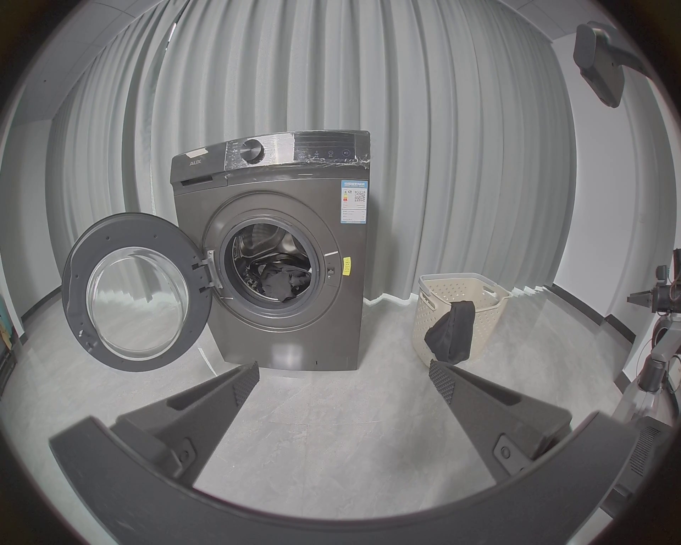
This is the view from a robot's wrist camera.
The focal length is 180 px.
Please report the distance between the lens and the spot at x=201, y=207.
The spot at x=201, y=207 is at a depth of 17 inches.

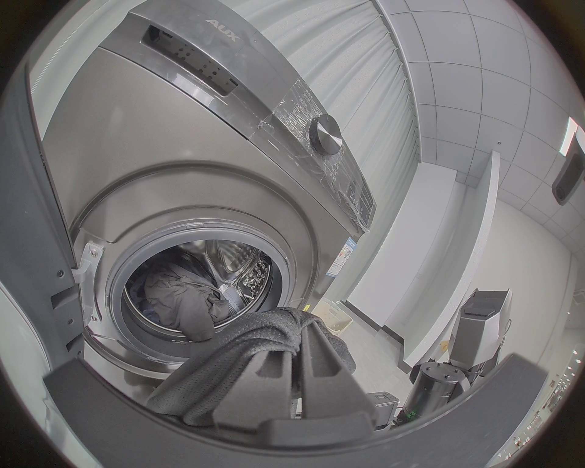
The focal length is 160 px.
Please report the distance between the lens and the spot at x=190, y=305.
The spot at x=190, y=305 is at a depth of 12 inches.

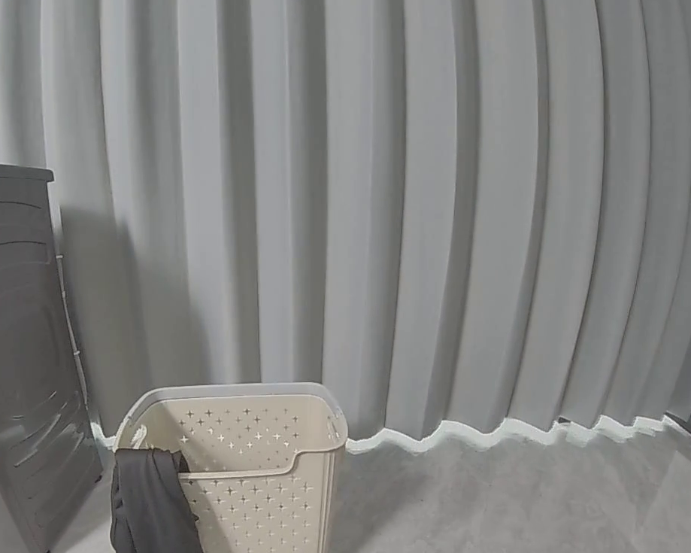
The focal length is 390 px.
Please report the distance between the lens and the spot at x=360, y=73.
The spot at x=360, y=73 is at a depth of 40 inches.

